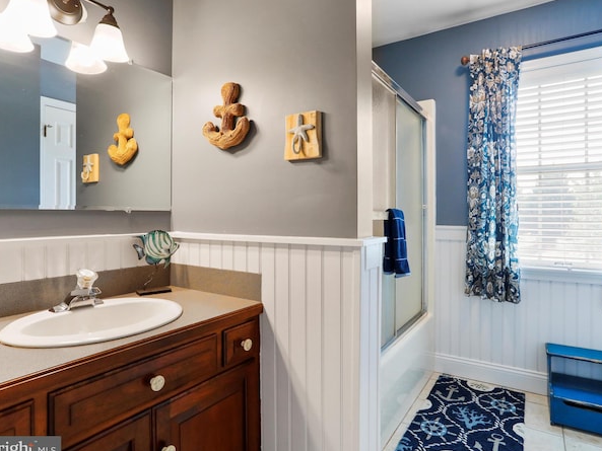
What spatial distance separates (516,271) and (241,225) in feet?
5.96

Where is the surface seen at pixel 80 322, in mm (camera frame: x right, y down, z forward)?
(-770, 340, 1289)

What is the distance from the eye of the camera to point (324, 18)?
1314 millimetres

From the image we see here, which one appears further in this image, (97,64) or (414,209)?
(414,209)

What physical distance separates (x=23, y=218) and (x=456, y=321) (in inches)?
102

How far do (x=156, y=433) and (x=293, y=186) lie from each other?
91 centimetres

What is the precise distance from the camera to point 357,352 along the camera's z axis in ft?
4.16

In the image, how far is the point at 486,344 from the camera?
2.51 m

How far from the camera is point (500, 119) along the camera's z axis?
2.32 meters

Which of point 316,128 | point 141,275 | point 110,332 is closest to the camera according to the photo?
point 110,332

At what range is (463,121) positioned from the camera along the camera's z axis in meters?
2.54

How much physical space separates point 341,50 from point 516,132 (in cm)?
169

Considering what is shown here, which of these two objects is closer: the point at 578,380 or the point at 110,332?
the point at 110,332

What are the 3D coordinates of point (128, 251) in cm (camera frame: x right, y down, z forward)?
(-76, 12, 162)

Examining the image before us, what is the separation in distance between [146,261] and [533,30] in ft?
8.90

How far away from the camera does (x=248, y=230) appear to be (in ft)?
4.97

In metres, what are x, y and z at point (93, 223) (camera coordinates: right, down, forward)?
(-0.86, -0.01, 1.53)

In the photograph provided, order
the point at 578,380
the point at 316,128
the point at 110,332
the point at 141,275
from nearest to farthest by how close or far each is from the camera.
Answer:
the point at 110,332, the point at 316,128, the point at 141,275, the point at 578,380

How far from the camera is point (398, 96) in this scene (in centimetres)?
206

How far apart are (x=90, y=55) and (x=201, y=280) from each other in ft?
3.39

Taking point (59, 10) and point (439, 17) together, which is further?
point (439, 17)

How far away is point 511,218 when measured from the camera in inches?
90.1

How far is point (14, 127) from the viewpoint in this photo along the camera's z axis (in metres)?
1.28
